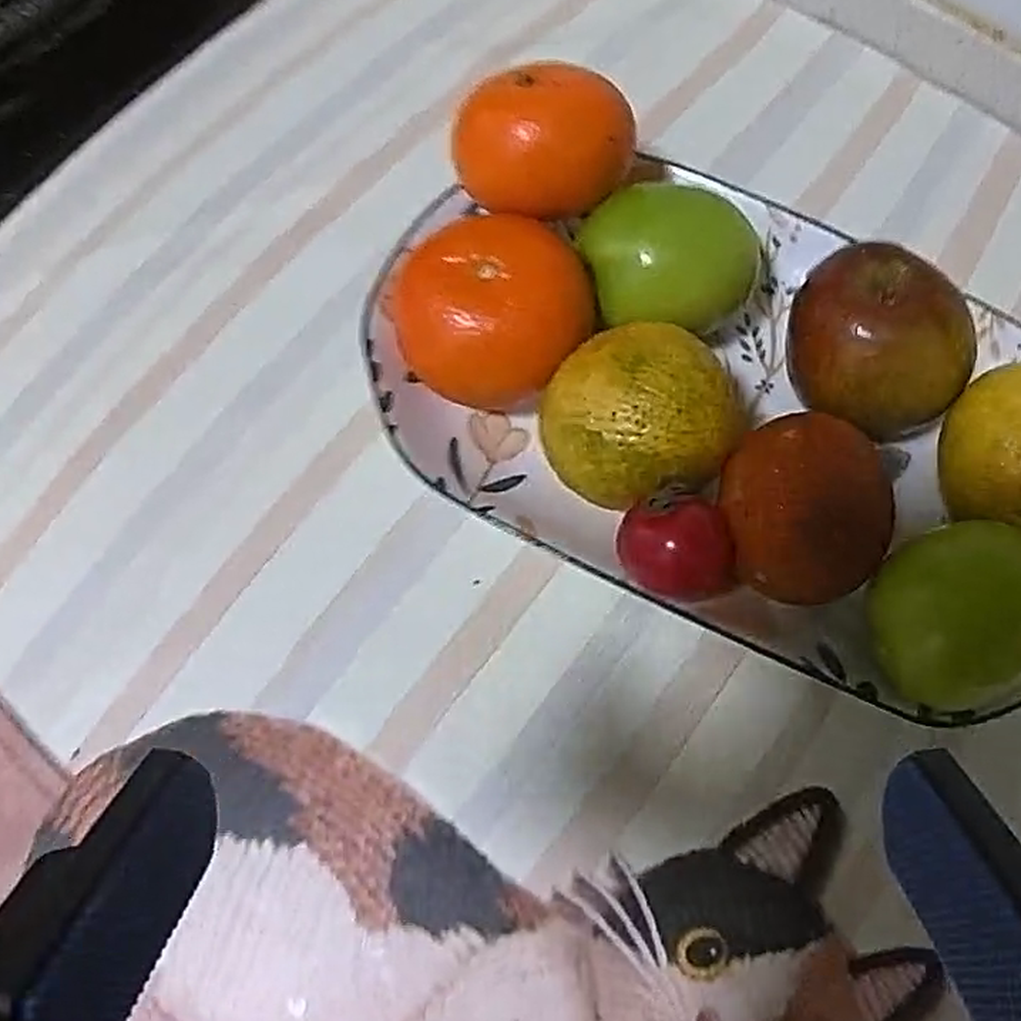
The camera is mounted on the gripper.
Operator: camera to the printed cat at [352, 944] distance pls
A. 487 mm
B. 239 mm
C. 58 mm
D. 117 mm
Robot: B.
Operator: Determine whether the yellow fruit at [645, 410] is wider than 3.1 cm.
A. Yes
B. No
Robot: A.
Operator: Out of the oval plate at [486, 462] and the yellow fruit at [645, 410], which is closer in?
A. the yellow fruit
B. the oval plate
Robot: A.
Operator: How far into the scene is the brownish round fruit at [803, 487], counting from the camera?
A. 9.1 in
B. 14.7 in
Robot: A.
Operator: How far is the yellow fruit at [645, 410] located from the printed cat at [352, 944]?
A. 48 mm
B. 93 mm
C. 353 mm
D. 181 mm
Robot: D.
